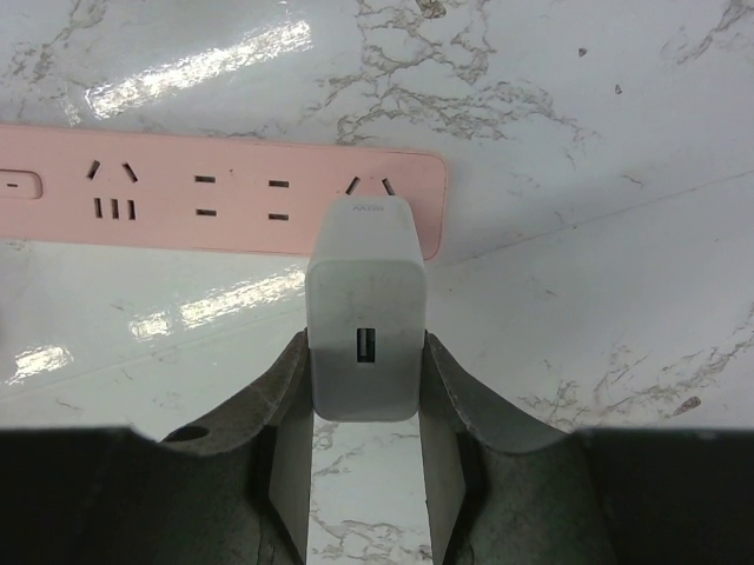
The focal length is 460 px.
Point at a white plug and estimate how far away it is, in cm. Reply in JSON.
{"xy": [365, 273], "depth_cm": 11.7}
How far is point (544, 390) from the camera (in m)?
0.234
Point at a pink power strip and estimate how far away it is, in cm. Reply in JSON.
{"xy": [74, 185], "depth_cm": 17.4}
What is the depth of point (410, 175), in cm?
17.7
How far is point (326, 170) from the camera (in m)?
0.176
